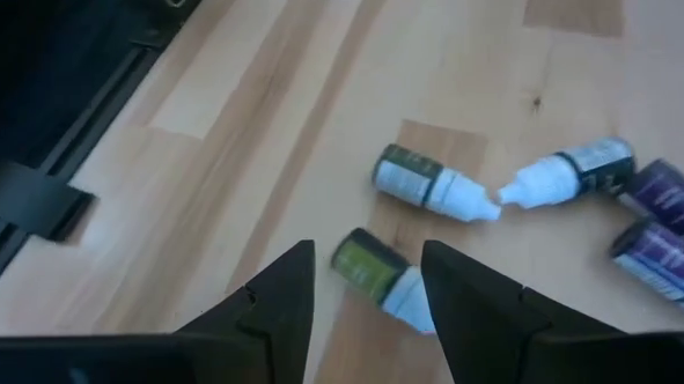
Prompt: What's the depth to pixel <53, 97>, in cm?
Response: 20.0 cm.

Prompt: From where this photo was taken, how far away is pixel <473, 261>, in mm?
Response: 90 mm.

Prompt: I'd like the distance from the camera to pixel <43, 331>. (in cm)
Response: 14.2 cm.

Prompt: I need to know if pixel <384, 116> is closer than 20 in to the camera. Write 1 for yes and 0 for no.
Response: 1

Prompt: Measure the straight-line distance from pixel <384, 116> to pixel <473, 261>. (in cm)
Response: 10.1 cm.

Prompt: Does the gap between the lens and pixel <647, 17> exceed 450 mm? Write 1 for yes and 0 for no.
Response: 0

